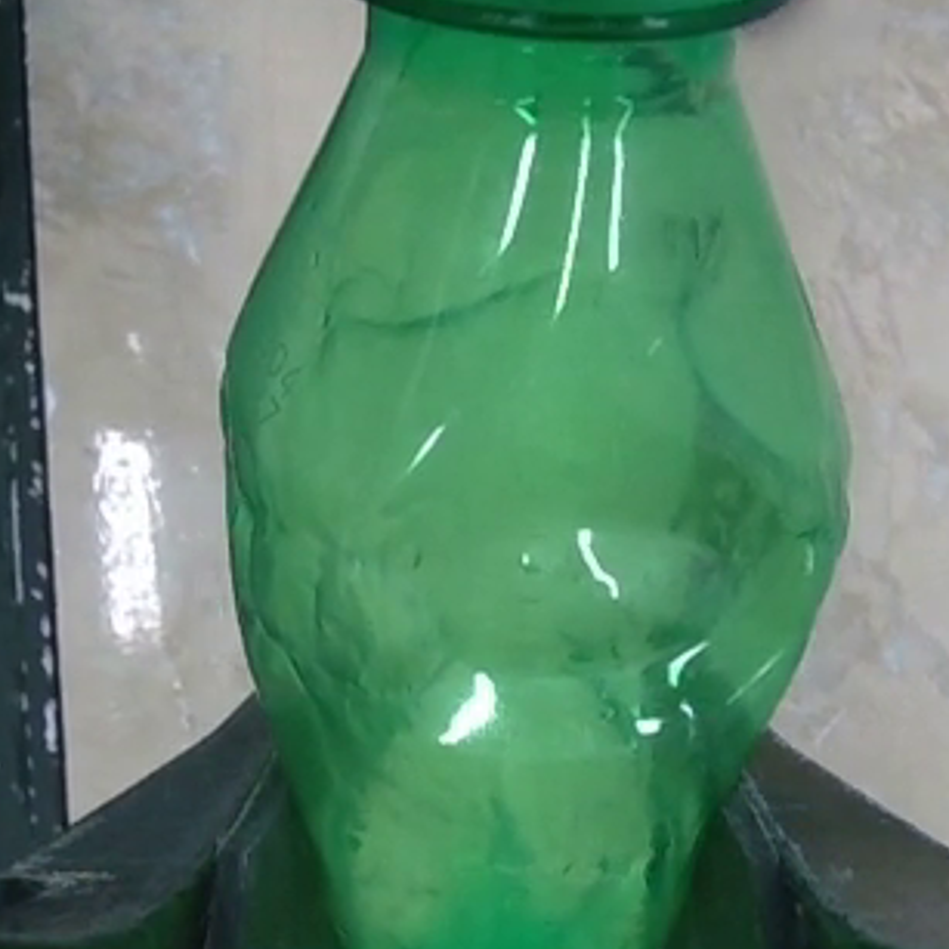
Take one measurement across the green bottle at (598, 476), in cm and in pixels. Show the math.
True size: about 4.9 cm
Endpoints: (230, 476), (845, 476)
Apparent size = 845 - 230 = 615 px
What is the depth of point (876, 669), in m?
0.463
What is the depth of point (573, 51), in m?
0.075
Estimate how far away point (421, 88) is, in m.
0.079
